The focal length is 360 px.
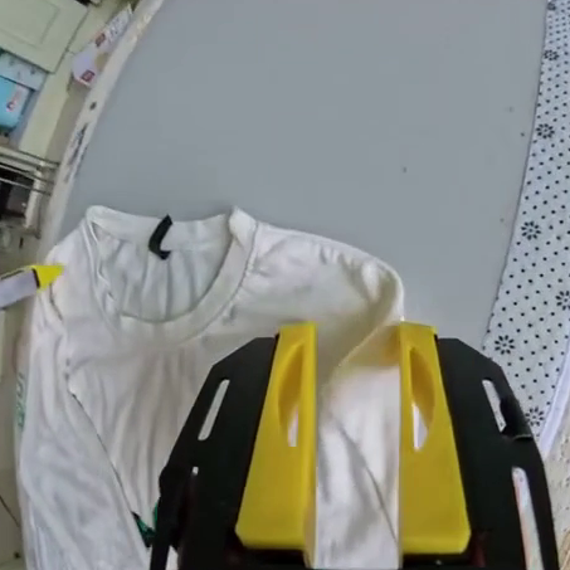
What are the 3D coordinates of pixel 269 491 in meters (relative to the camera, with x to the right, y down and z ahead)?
(-0.005, 0.041, 0.064)

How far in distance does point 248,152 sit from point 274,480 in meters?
0.24

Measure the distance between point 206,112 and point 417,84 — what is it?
17.4cm

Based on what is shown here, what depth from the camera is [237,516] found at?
0.06 meters

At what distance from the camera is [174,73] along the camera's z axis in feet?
1.09

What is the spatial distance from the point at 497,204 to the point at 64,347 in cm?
41.6

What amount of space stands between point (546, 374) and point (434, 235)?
9.7cm

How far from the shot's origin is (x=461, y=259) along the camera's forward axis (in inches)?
6.82

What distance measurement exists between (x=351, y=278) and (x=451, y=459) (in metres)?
0.14

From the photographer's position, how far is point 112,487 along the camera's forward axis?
29.3 centimetres

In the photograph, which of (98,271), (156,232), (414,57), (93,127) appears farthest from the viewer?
(93,127)

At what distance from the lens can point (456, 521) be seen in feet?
0.16

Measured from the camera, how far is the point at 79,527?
32.2cm

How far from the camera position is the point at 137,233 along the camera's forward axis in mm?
307

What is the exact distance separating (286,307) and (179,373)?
10.3cm

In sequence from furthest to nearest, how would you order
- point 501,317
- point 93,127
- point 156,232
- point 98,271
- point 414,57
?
point 93,127 > point 98,271 > point 156,232 > point 414,57 > point 501,317

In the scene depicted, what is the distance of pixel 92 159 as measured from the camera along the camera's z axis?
384 millimetres

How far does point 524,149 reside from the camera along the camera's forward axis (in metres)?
0.16

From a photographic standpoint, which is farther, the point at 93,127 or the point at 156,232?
the point at 93,127

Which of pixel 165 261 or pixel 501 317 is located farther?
pixel 165 261

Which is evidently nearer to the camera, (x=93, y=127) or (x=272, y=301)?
(x=272, y=301)

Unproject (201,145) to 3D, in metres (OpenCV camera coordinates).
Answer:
(-0.071, -0.114, 0.285)

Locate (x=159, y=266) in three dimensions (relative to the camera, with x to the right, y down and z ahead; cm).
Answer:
(-10.2, -1.7, 28.6)
